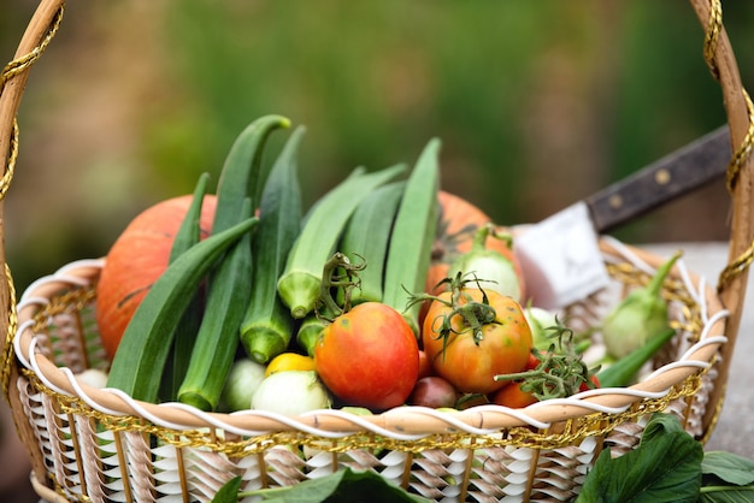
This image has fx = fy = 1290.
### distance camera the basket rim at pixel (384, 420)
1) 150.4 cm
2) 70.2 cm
2

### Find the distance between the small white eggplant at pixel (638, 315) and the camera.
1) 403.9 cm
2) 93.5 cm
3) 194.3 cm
2

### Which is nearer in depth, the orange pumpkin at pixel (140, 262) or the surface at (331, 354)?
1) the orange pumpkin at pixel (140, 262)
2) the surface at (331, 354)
2

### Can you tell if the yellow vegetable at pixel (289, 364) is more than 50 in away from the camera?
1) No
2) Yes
1

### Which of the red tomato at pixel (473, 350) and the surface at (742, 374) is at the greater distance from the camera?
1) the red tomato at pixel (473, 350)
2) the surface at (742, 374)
2

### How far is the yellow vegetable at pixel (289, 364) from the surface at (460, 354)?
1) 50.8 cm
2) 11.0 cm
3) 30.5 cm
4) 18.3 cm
2

